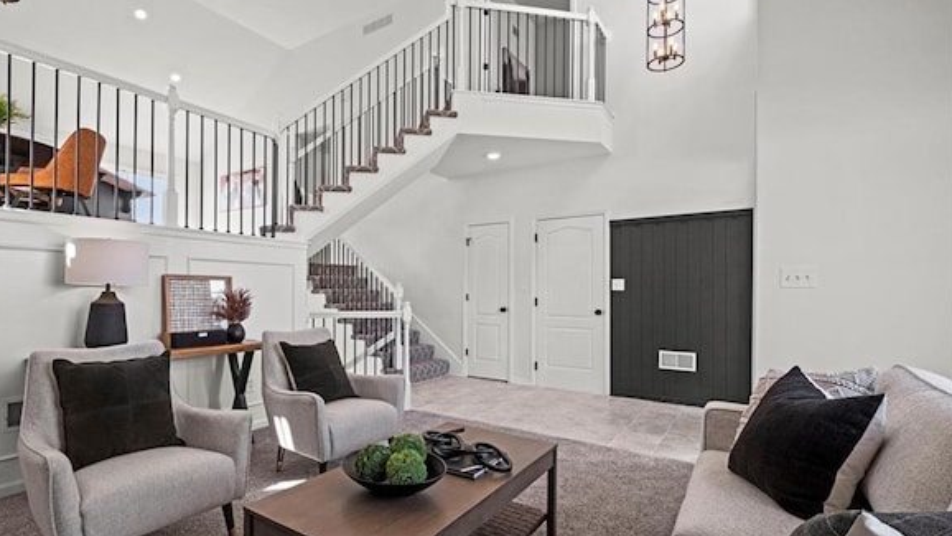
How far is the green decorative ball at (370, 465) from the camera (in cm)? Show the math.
Edge pixels: (374, 443), (374, 481)
Actual size ≈ 12.6 cm
Size in pixels = 481 - 443 = 38 px
Focal length ≈ 500 px
Depth = focal length * actual size / size in pixels = 500 * 12.6 / 38 = 165.8 cm
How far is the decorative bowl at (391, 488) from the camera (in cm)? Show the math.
Edge pixels: (342, 469), (445, 473)
Actual size ≈ 33.3 cm
Size in pixels = sqrt((445 - 342)^2 + (473 - 469)^2) = 103 px
Depth = focal length * actual size / size in pixels = 500 * 33.3 / 103 = 161.7 cm
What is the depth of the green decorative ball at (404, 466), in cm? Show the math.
Edge pixels: (385, 466), (427, 466)
Actual size ≈ 13.3 cm
Size in pixels = 427 - 385 = 42 px
Depth = focal length * actual size / size in pixels = 500 * 13.3 / 42 = 158.3 cm
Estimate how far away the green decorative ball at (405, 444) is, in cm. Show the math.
Edge pixels: (388, 441), (427, 448)
Actual size ≈ 13.3 cm
Size in pixels = sqrt((427 - 388)^2 + (448 - 441)^2) = 40 px
Depth = focal length * actual size / size in pixels = 500 * 13.3 / 40 = 166.2 cm
